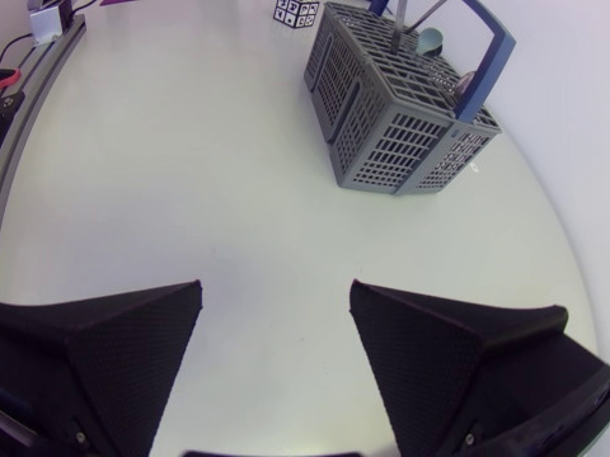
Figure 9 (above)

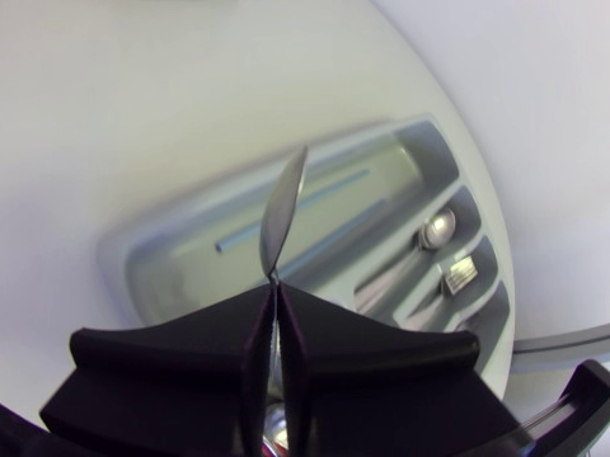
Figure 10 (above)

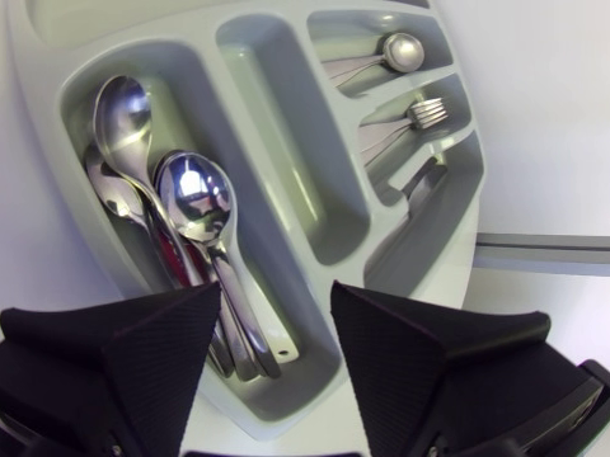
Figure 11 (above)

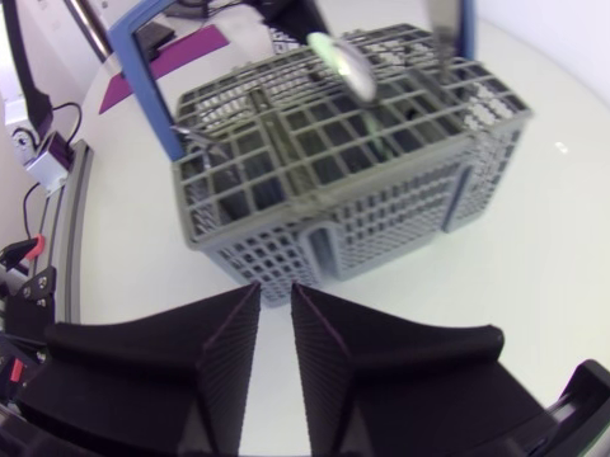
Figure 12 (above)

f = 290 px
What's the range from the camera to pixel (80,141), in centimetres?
38.0 cm
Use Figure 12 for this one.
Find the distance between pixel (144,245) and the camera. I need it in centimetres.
28.1 cm
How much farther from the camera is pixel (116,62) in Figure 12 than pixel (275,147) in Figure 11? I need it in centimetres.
57.5 cm
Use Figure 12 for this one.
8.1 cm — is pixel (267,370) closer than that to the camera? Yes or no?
No
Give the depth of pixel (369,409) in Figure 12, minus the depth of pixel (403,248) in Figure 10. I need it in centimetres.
-25.5 cm
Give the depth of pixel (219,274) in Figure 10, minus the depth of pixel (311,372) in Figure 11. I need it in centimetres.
4.0 cm
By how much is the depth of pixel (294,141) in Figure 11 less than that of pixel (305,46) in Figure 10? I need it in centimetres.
16.4 cm
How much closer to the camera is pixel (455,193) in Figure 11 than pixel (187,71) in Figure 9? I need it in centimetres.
5.5 cm
